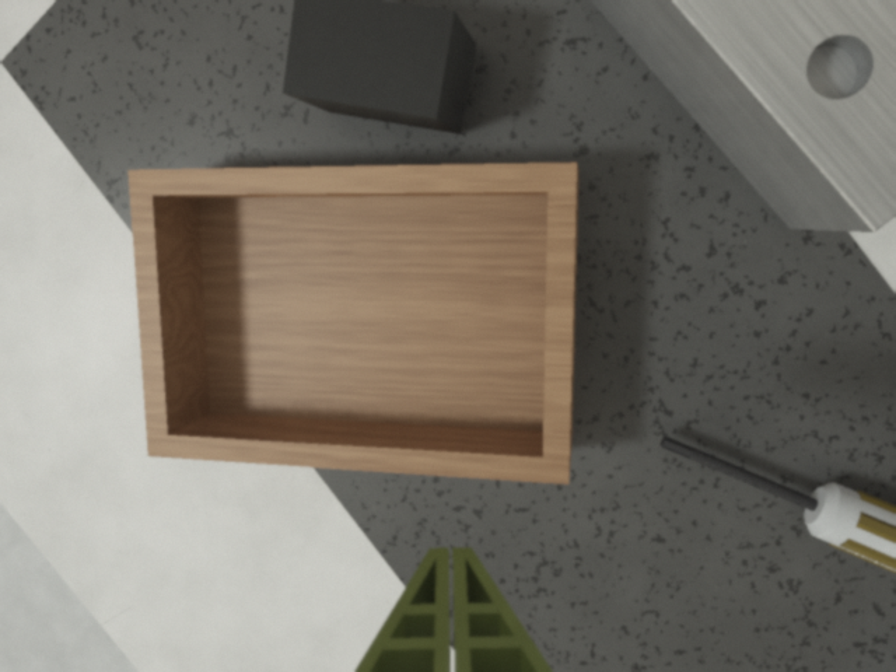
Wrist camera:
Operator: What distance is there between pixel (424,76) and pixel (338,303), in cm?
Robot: 8.9 centimeters
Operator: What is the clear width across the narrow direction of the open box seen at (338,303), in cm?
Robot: 8.3 centimeters
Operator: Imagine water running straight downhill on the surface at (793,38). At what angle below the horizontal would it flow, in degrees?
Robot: 0 deg
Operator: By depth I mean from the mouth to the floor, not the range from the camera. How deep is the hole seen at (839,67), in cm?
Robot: 1.1 centimeters
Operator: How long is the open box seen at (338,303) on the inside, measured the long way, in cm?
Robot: 13.1 centimeters
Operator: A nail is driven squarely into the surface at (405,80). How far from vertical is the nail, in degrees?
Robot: 0 deg
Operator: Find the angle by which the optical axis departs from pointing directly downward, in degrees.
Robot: 14 deg
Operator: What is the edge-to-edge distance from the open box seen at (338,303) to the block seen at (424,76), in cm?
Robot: 1.3 centimeters
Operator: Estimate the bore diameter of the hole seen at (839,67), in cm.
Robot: 1.4 centimeters
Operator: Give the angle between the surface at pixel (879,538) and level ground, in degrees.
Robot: 8 deg
